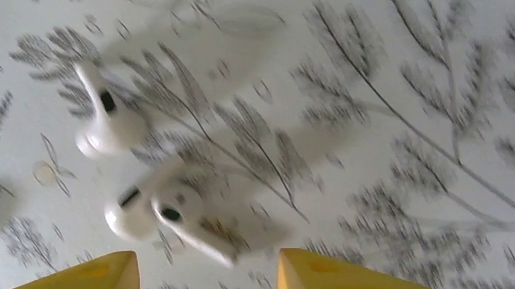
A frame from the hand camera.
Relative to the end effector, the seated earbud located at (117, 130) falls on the left.
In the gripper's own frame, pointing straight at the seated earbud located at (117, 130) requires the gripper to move up.
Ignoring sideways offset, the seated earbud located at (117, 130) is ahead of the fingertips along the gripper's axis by 3.3 cm.
